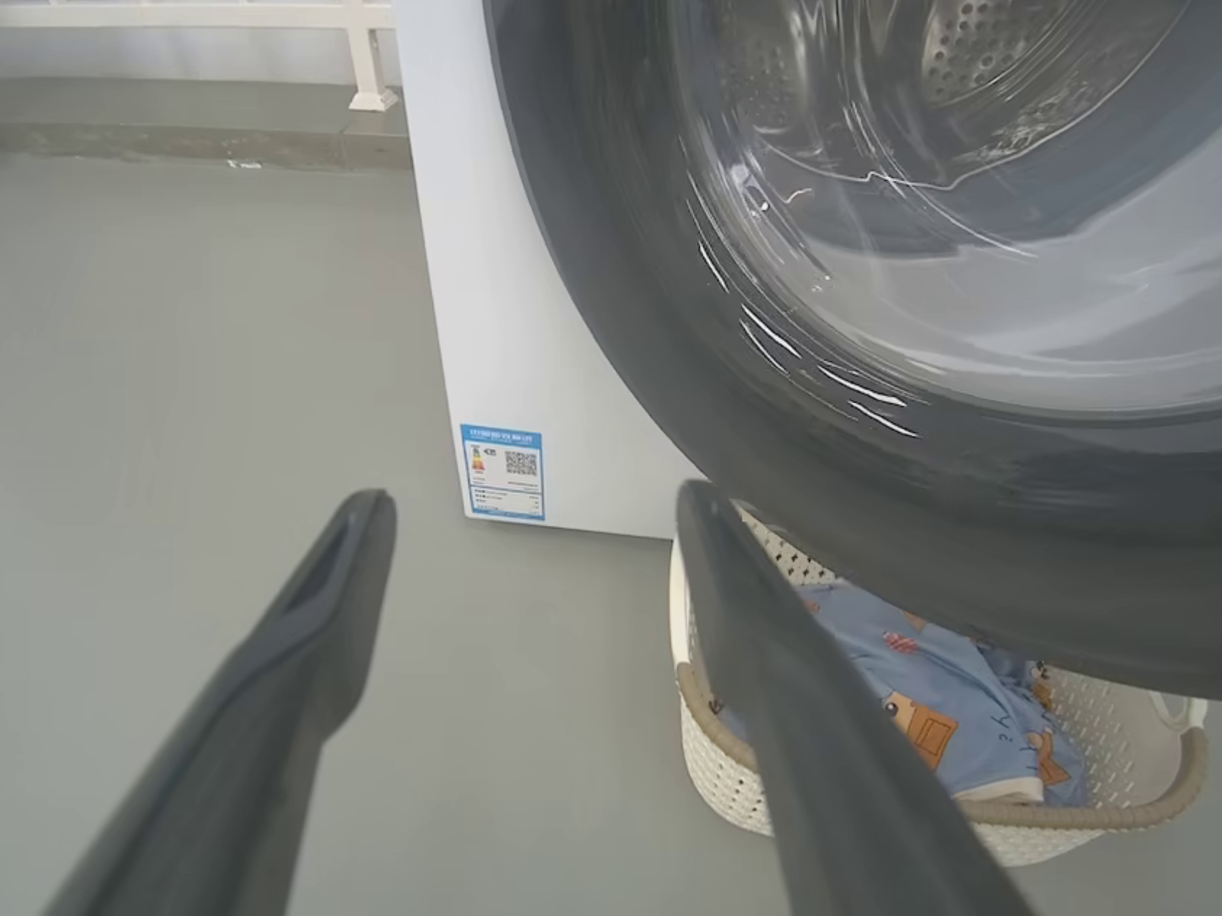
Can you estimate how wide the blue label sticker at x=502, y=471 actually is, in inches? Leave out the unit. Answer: 2.6
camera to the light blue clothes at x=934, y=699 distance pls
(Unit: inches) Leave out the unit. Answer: 17.1
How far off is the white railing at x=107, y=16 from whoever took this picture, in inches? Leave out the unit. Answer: 47.2
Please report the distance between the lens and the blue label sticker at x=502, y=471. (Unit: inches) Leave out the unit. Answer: 23.3
